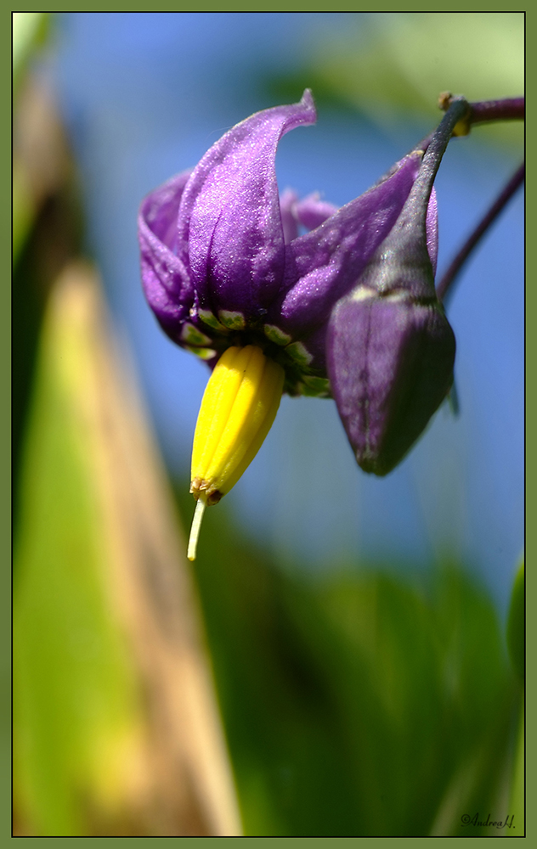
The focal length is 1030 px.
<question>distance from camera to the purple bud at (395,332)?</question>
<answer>0.03 m</answer>
